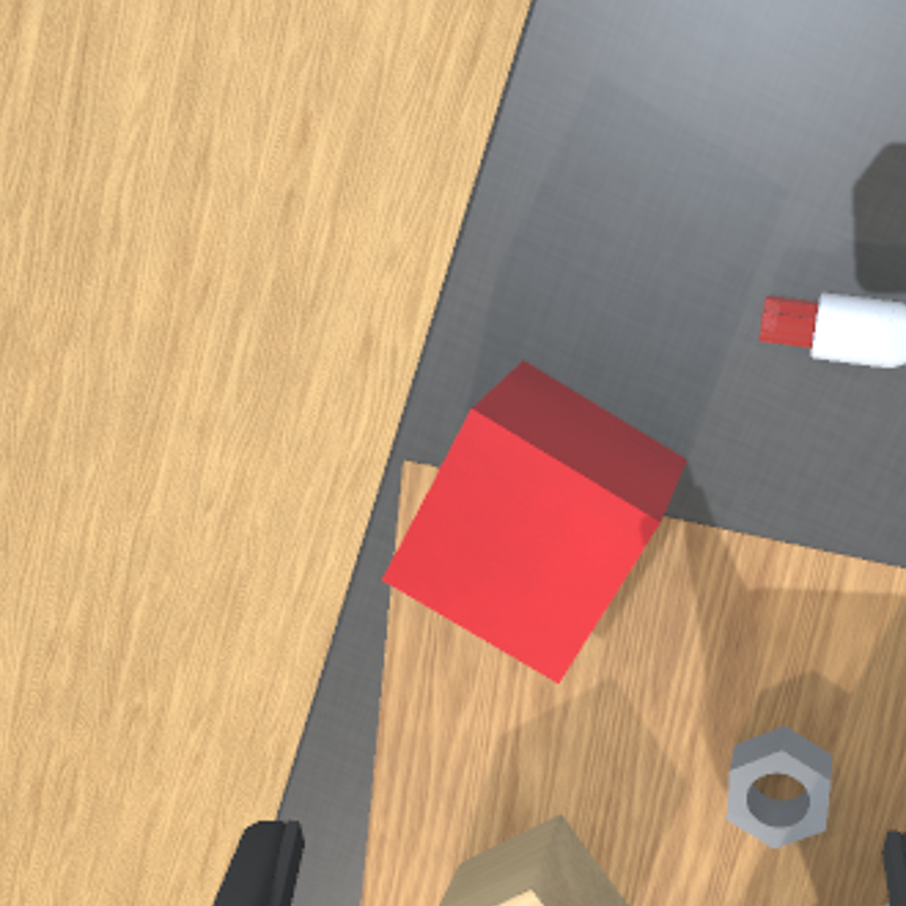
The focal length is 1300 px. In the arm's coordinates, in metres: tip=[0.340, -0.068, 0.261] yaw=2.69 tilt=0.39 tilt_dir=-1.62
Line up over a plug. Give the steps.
Plug: at (844, 328)
Spot straight below the gripper: (761, 342)
Gap right in the picture ≈ 0.023 m
Gap up in the picture ≈ 0.008 m
Picture right, in the arm's axes = (cos(yaw), sin(yaw)) = (cos(2.69), sin(2.69)) = (-0.900, 0.436)
Picture up, in the arm's axes = (-sin(yaw), cos(yaw)) = (-0.436, -0.900)
Move = gap right × picture right + gap up × picture up = 0.023 × (-0.900, 0.436) + 0.008 × (-0.436, -0.900) = (-0.024, 0.003) m
Goal = tip + move = (0.340, -0.068) + (-0.024, 0.003) = (0.316, -0.065) m
Length of the move = √((-0.024)² + 0.003²) = 0.024 m
Already lined up (within 0.02 m)? 0.024 ≥ 0.02, so no
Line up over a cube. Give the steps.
Cube: at (536, 520)
Spot straight below the gripper: (761, 342)
Gap right in the picture ≈ -0.054 m
Gap up in the picture ≈ -0.038 m
Picture right, in the arm's axes = (cos(yaw), sin(yaw)) = (cos(2.69), sin(2.69)) = (-0.900, 0.436)
Picture up, in the arm's axes = (-sin(yaw), cos(yaw)) = (-0.436, -0.900)
Move = gap right × picture right + gap up × picture up = -0.054 × (-0.900, 0.436) + (-0.038) × (-0.436, -0.900) = (0.065, 0.011) m
Goal = tip + move = (0.340, -0.068) + (0.065, 0.011) = (0.405, -0.057) m
Length of the move = √(0.065² + 0.011²) = 0.066 m
Already lined up (within 0.02 m)? 0.066 ≥ 0.02, so no
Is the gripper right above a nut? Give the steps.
Nut: at (778, 811)
Spot straight below the gripper: (761, 342)
Gap right in the picture ≈ 0.016 m
Gap up in the picture ≈ -0.152 m
Picture right, in the arm's axes = (cos(yaw), sin(yaw)) = (cos(2.69), sin(2.69)) = (-0.900, 0.436)
Picture up, in the arm's axes = (-sin(yaw), cos(yaw)) = (-0.436, -0.900)
Move = gap right × picture right + gap up × picture up = 0.016 × (-0.900, 0.436) + (-0.152) × (-0.436, -0.900) = (0.052, 0.144) m
Goal = tip + move = (0.340, -0.068) + (0.052, 0.144) = (0.392, 0.076) m
Length of the move = √(0.052² + 0.144²) = 0.153 m
Lined up (within 0.02 m)? 0.153 ≥ 0.02, so no
